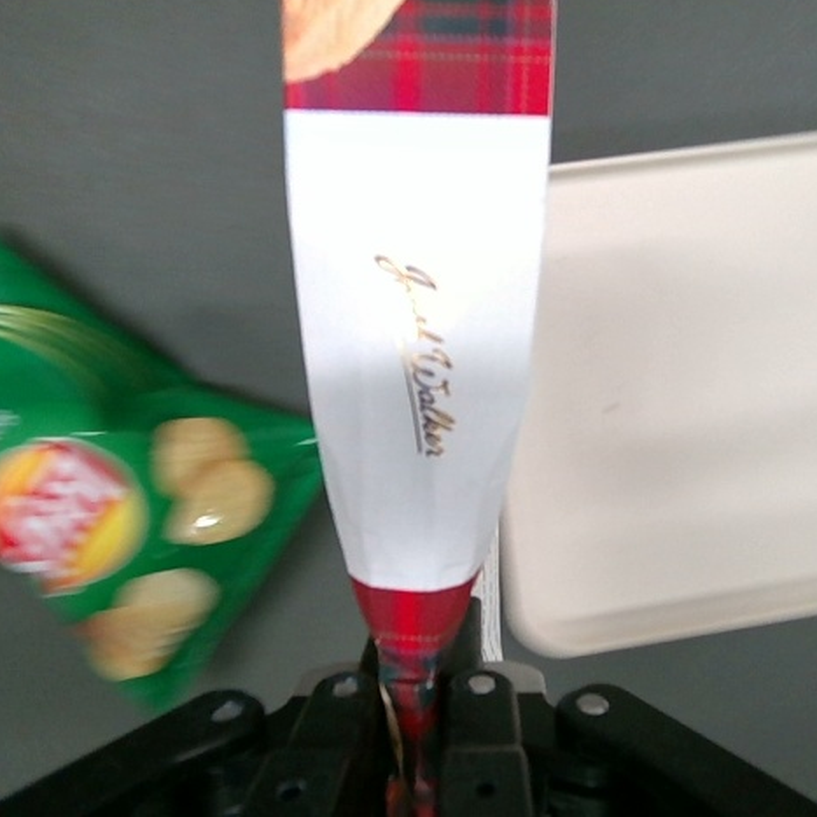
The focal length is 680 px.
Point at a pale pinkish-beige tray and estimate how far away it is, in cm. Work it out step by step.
Position in the image: (784, 364)
Edge pixels: (739, 143), (800, 617)
Apparent span = √((800 - 739)² + (617 - 143)²) = 478 px
Actual span ≈ 25.8 cm
Depth = focal length × actual span / apparent span = 680 × 25.8 / 478 = 36.7 cm
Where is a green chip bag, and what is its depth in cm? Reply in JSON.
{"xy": [76, 485], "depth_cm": 26.8}
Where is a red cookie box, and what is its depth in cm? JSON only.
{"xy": [417, 328], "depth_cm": 10.6}
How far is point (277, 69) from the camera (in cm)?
31.1
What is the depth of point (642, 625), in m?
0.372
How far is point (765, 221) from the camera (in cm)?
33.8
